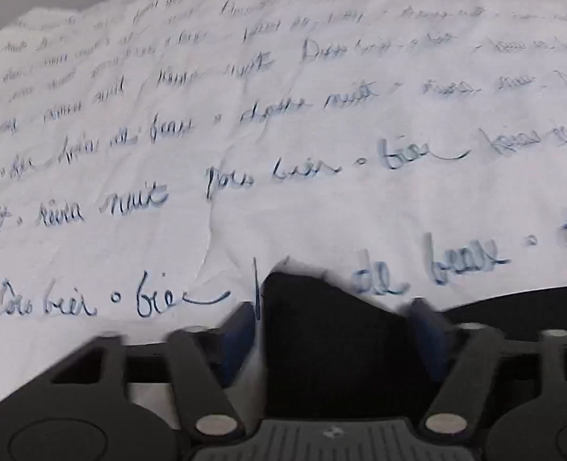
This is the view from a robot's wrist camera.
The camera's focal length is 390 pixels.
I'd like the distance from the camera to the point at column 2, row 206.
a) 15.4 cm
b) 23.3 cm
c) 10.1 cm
b
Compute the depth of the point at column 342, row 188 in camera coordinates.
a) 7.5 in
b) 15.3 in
a
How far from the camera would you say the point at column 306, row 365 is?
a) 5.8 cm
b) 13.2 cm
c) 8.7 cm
b
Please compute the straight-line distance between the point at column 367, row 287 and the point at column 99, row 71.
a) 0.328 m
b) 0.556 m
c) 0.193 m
a
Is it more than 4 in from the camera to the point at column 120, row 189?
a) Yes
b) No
a
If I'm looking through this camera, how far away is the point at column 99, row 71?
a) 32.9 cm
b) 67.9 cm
a
